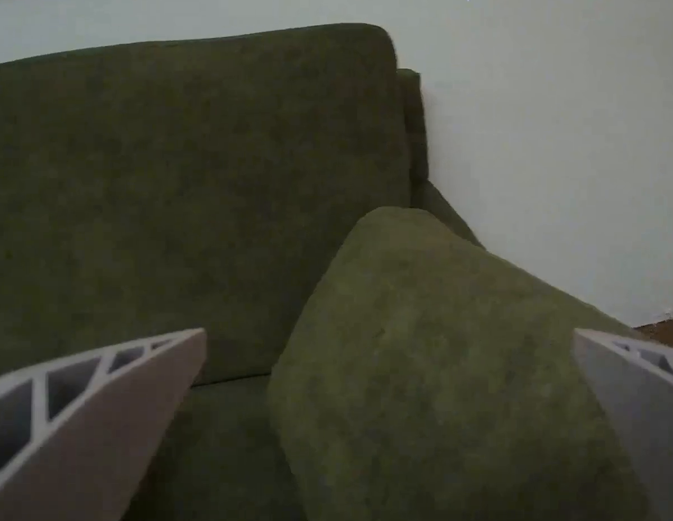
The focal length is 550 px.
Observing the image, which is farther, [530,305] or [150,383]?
[530,305]

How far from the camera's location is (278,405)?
58.7 cm

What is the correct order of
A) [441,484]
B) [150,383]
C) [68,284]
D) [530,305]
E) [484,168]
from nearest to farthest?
[150,383] → [441,484] → [530,305] → [68,284] → [484,168]

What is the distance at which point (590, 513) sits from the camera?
276 millimetres

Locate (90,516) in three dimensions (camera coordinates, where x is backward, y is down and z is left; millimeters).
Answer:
(-82, 39, 37)

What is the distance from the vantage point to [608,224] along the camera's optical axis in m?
1.32

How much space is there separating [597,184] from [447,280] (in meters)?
0.98

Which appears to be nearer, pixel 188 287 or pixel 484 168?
pixel 188 287

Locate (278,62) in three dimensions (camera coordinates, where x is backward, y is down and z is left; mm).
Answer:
(-681, -251, 78)

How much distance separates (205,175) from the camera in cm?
66.9

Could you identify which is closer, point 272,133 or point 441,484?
point 441,484

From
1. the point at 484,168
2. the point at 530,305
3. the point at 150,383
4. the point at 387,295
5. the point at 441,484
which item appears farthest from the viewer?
the point at 484,168

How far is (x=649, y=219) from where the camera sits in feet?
4.38

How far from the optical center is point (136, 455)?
0.09 metres

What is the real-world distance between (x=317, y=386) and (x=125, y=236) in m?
0.32

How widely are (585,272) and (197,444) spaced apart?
1.11 metres

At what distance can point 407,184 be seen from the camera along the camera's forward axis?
0.75 meters

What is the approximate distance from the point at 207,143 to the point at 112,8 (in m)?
0.46

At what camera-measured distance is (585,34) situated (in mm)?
1056

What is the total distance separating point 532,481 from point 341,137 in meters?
0.49

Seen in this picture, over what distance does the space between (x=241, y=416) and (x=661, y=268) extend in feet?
4.20

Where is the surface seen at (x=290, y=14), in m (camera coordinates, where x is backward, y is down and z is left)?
(-0.966, -0.451, 0.091)

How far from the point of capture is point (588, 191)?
1.26m
